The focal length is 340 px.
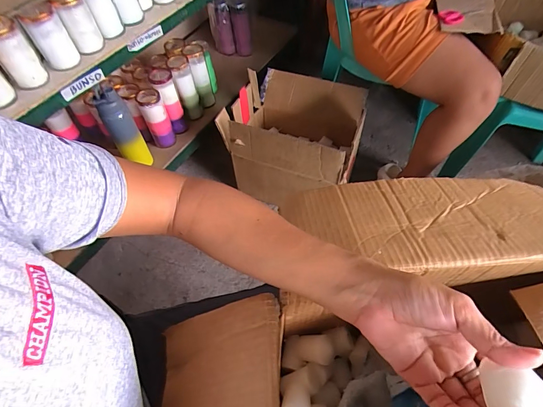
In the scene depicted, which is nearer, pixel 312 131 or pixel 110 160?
pixel 110 160

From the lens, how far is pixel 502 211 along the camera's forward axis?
0.40 m

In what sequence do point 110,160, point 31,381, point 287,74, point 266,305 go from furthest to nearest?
point 287,74 > point 266,305 > point 110,160 > point 31,381

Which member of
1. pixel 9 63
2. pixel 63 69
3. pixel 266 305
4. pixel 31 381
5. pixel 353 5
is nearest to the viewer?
pixel 31 381

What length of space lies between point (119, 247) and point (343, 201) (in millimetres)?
999

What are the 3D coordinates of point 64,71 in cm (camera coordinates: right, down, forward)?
(-45.4, -29.1, 76.2)

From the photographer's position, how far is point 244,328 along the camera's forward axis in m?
0.33

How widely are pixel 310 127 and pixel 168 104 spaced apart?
1.621ft

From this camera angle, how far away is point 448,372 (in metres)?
0.27

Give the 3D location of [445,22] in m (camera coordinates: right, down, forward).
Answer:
(0.452, -0.468, 0.855)

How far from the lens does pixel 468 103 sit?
84.8 centimetres

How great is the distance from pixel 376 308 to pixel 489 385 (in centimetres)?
8.7

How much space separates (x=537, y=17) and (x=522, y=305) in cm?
111.6

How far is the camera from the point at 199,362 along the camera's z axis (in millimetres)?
347

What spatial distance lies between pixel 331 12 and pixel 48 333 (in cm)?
109.9

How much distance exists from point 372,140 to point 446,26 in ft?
2.02

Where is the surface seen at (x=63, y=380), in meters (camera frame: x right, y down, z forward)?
(-0.134, 0.114, 0.224)

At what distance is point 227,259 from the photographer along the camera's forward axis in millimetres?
339

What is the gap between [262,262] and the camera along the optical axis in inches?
12.50

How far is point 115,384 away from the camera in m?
0.25

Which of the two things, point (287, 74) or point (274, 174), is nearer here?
point (274, 174)

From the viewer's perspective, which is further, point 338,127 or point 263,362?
point 338,127

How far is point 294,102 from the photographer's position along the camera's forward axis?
1213 mm
